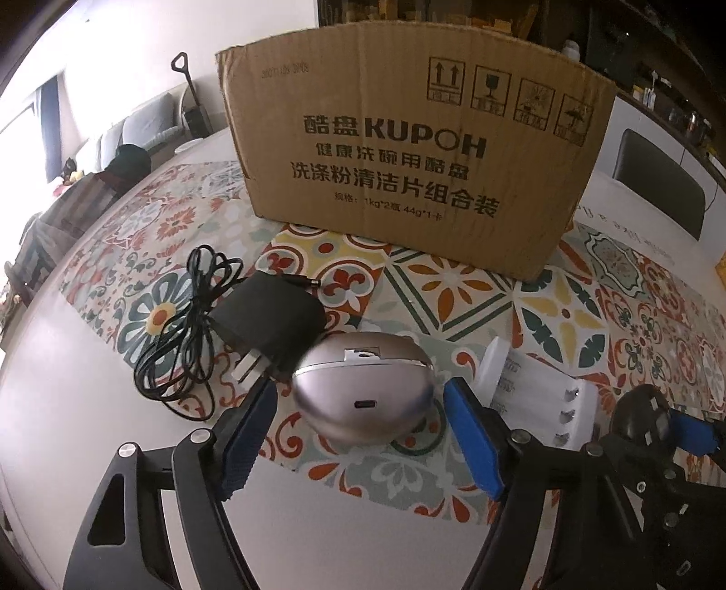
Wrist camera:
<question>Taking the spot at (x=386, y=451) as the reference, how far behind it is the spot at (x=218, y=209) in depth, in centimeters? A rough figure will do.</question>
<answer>13 centimetres.</answer>
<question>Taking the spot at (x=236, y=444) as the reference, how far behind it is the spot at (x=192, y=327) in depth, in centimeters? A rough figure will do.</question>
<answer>6 centimetres.</answer>
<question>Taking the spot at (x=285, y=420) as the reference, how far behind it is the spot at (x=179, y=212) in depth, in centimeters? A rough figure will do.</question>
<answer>13 centimetres.</answer>
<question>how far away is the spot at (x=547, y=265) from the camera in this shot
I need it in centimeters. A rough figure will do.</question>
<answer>19 centimetres.</answer>
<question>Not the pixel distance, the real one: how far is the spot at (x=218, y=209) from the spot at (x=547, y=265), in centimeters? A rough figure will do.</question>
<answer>31 centimetres.</answer>
